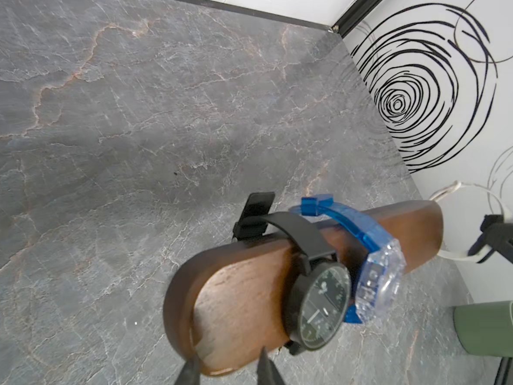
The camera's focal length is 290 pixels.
Starting from the middle of the photo, should the arm slide left or right to touch the glossy translucent blue plastic watch at (382, 270)?
Answer: Right.
Between the glossy translucent blue plastic watch at (382, 270) and the image centre, which has the larger pixel x-coordinate, the centre or the object?
Answer: The object.
